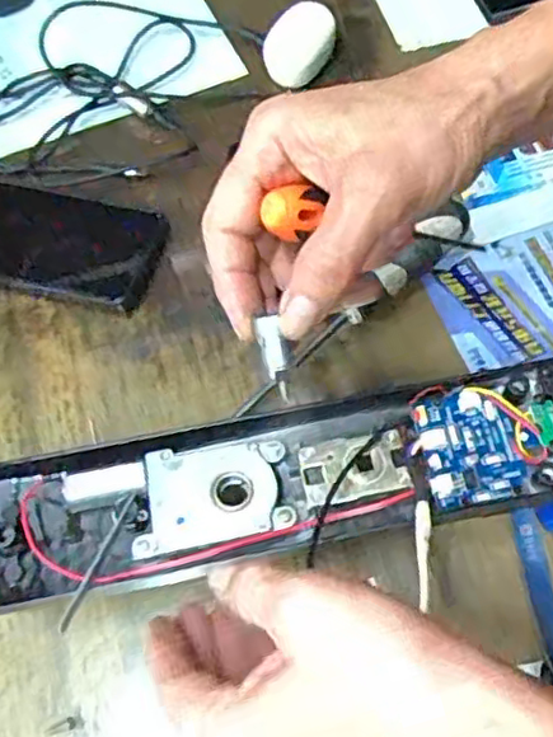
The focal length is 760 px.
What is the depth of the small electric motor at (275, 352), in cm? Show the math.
Opposite edges: (263, 314), (288, 402)
True span ≈ 3.6 cm
Span in the image = √((288 − 263)² + (402 − 314)²) = 91 px
Distance from the camera = focal length × true span / span in the image = 760 × 3.6 / 91 = 30.1 cm
